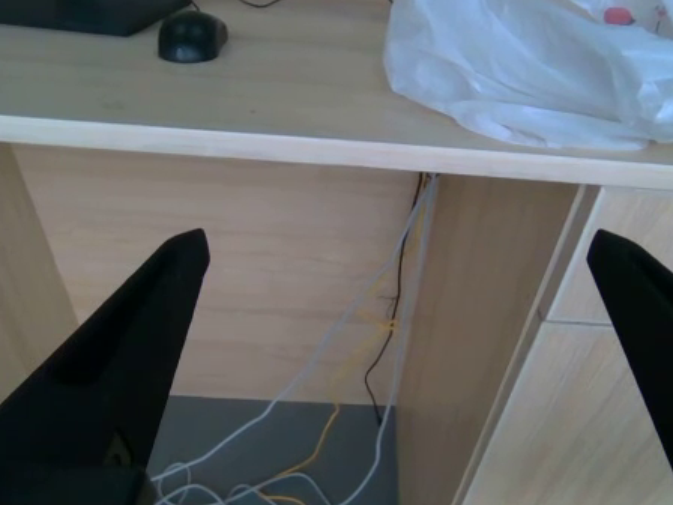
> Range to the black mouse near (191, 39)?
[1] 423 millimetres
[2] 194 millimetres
1
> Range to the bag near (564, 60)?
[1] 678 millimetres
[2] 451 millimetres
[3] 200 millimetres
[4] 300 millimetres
4
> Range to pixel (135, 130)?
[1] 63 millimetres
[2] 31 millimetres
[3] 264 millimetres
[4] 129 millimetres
3
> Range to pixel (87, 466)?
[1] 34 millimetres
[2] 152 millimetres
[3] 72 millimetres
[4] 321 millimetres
3
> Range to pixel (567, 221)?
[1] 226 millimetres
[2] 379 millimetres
2
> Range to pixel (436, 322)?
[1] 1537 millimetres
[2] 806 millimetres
2
